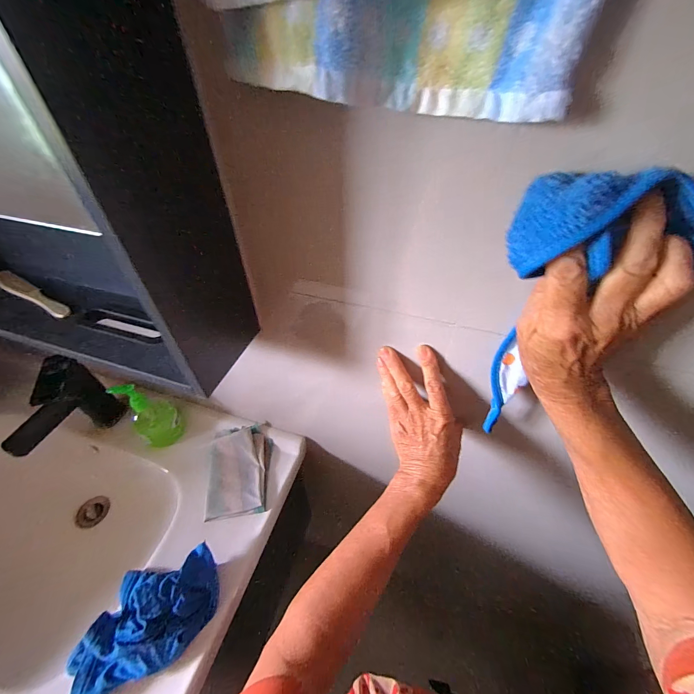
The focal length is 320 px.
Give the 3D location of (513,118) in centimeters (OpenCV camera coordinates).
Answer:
(9.4, -12.9, 18.0)

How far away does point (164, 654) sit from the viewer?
15.30 inches

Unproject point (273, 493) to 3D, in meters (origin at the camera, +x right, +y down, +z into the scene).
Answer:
(-0.124, 0.248, 0.541)

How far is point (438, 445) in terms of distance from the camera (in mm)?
339

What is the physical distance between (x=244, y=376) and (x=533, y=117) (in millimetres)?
560

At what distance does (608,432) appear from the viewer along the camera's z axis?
249mm

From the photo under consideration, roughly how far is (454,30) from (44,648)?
0.986 metres

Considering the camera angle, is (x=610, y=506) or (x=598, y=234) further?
(x=610, y=506)

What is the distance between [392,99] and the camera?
19.5cm

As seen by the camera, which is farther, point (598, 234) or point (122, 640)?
point (122, 640)

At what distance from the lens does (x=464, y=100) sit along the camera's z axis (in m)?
0.188

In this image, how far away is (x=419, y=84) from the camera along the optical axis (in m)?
0.189

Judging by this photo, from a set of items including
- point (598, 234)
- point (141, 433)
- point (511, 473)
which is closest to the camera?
point (598, 234)

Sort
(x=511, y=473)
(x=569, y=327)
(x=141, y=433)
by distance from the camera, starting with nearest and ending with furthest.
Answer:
(x=569, y=327)
(x=141, y=433)
(x=511, y=473)

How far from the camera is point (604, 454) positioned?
0.247 meters

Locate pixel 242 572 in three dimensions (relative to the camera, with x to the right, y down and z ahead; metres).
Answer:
(-0.152, 0.328, 0.465)

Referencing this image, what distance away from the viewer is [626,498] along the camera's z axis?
24.4 cm

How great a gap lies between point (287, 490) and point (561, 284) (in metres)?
0.523

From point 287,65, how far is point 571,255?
0.200 metres

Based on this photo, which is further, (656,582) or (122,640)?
(122,640)

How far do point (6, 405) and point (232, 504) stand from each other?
0.682 meters

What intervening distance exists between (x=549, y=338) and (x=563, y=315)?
0.021 meters

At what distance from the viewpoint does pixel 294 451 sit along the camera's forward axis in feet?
1.945
